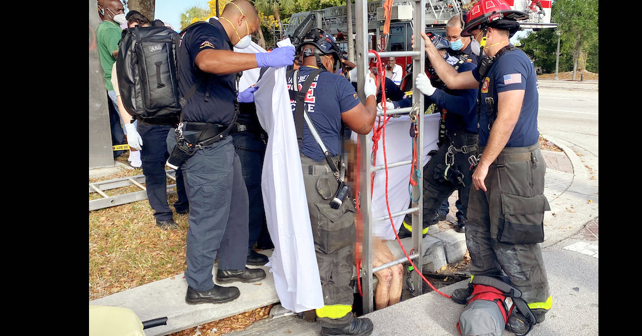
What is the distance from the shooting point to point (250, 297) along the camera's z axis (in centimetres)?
341

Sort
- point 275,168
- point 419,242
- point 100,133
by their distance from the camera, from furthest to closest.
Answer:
point 100,133, point 419,242, point 275,168

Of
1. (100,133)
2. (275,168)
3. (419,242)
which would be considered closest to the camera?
(275,168)

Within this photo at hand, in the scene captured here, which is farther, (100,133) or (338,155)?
(100,133)

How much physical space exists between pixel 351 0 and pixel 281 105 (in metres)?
27.6

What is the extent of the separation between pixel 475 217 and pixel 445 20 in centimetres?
1352

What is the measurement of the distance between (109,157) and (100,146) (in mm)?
213

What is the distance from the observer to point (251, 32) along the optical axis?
3377 millimetres

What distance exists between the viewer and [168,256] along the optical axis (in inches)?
169

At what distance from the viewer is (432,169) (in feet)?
14.3

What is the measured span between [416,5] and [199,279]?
93.3 inches

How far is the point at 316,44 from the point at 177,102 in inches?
38.3

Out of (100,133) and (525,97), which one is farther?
(100,133)

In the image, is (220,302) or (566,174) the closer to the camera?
(220,302)

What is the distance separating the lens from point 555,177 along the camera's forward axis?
7015 millimetres

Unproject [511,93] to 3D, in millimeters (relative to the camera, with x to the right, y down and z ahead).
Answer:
(1175, -457, 2879)

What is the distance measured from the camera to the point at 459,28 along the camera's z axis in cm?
471

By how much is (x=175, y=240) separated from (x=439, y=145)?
2.67 m

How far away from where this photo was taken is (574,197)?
5.98 m

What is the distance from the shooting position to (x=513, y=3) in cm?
1182

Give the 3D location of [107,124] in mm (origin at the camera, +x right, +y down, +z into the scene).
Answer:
(-2989, -617, 6826)

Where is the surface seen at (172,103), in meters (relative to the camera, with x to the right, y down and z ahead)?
(-0.94, -0.41, 3.06)

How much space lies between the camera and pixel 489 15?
9.97ft
